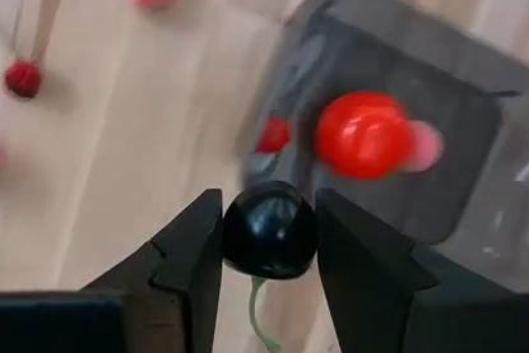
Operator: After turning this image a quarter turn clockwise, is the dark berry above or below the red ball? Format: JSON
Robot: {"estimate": "above"}
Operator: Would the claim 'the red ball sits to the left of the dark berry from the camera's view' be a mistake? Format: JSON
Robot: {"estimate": "yes"}
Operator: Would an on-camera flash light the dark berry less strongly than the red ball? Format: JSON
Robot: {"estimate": "no"}
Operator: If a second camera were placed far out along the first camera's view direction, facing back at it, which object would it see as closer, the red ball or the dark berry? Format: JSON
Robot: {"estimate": "the red ball"}
